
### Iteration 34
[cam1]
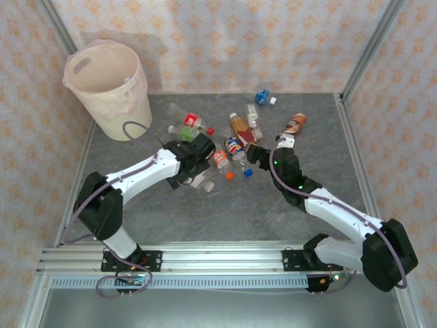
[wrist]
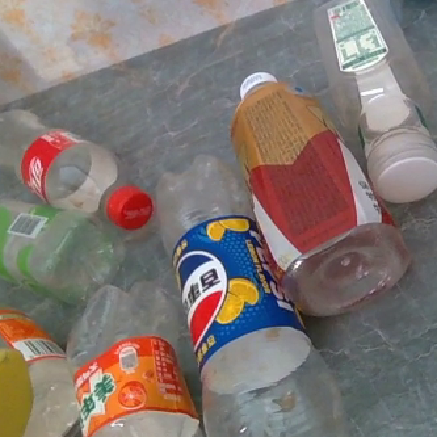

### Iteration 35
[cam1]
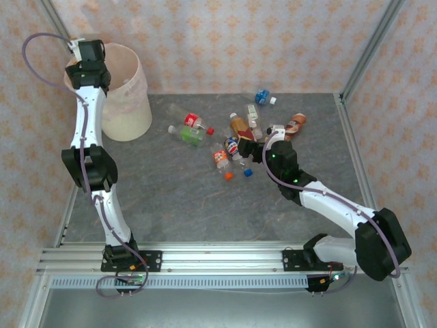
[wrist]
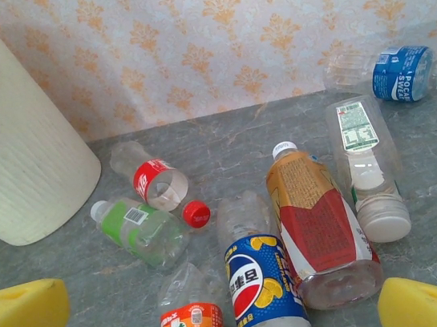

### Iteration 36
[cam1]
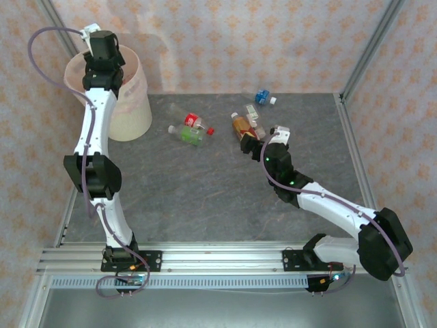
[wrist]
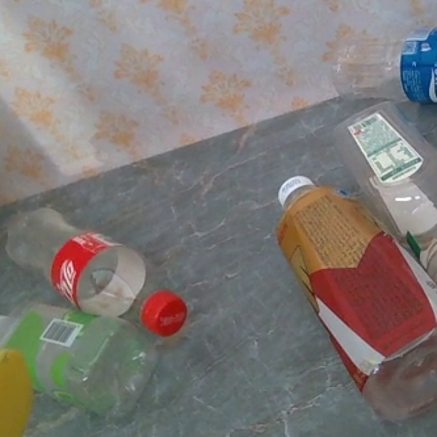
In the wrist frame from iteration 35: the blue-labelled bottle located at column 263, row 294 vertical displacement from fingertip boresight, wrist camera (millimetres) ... down 114
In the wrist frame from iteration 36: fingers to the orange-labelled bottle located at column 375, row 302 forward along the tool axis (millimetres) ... 145
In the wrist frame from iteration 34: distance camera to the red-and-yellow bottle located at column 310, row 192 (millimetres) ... 263
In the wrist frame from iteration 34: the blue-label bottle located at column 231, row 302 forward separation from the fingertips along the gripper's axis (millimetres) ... 129
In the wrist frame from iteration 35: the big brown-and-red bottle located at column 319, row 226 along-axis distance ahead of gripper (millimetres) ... 140
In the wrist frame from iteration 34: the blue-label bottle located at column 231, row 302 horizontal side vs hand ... left
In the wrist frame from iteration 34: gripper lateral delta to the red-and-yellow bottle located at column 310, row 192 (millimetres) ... right 14
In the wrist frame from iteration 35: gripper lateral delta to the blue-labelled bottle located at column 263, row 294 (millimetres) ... right 31
